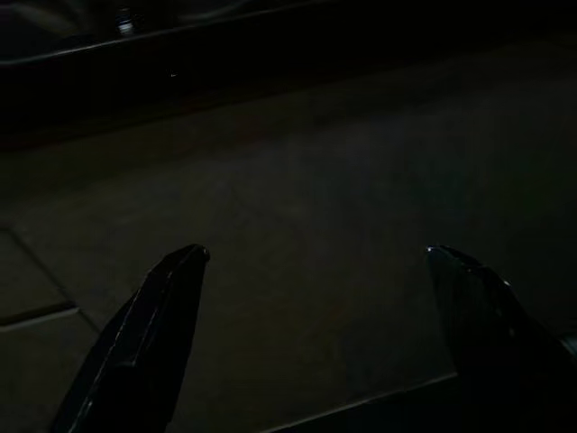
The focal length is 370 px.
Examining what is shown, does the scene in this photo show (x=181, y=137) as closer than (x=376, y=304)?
Yes

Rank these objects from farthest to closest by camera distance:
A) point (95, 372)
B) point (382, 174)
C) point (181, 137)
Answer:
point (382, 174)
point (181, 137)
point (95, 372)

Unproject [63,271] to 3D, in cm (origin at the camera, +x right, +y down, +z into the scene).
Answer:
(-21.9, 5.7, 35.3)

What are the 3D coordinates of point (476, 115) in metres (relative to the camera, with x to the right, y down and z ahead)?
(0.163, -0.086, 0.322)

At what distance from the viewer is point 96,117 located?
249 millimetres

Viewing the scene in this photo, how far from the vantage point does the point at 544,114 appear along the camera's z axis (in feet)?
1.10

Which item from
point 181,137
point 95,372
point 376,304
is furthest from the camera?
point 376,304

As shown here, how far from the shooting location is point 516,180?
0.39 metres

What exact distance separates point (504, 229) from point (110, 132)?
42.6 centimetres

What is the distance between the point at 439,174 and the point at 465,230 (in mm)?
100

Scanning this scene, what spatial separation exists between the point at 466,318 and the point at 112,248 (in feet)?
1.09

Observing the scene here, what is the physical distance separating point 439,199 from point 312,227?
5.35 inches

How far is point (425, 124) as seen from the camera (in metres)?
0.32

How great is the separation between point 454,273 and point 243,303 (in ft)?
1.20

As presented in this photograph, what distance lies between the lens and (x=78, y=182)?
0.29 meters

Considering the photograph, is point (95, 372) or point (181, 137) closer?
point (95, 372)

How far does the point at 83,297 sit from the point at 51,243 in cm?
8.0

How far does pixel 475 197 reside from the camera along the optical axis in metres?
0.39

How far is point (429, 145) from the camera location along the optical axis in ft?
1.10

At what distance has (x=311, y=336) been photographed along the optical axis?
1.671 ft

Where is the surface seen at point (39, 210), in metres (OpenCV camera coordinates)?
(-0.208, -0.002, 0.303)

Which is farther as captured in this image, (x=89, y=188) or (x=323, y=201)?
(x=323, y=201)

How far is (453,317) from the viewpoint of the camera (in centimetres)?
9.5
